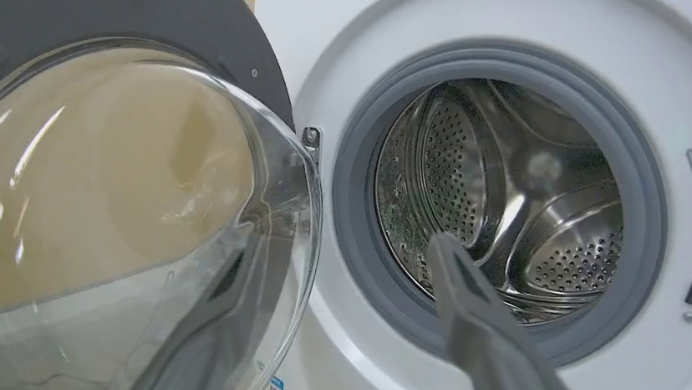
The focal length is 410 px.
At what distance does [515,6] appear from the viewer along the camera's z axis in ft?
1.181

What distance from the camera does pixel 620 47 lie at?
319 mm

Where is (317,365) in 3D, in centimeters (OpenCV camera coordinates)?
(-4.2, 24.9, 58.5)

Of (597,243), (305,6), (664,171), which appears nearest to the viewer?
(664,171)

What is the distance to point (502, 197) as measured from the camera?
767mm

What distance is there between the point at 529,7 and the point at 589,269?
51.0cm

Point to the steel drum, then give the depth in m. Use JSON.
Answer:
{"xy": [518, 202], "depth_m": 0.753}

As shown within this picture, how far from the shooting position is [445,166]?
834mm

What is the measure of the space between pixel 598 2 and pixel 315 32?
281 millimetres

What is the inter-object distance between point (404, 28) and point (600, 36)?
0.584 feet

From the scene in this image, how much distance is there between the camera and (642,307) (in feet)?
1.115

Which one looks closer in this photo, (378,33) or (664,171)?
(664,171)

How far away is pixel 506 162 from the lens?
2.464ft

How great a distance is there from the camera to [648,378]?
34.1 centimetres

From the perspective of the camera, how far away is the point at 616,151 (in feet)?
1.075

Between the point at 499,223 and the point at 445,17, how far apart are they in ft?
1.578

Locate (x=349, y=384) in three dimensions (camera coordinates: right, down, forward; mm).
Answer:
(6, 261, 550)

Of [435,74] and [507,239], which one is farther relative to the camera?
[507,239]
